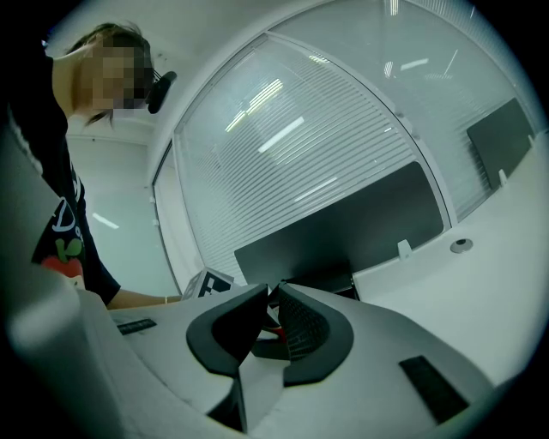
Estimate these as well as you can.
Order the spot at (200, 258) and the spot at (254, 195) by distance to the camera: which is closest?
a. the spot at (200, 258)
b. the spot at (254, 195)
b.
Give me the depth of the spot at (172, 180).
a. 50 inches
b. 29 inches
a.
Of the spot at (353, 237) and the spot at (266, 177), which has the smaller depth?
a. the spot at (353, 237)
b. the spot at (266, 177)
a.
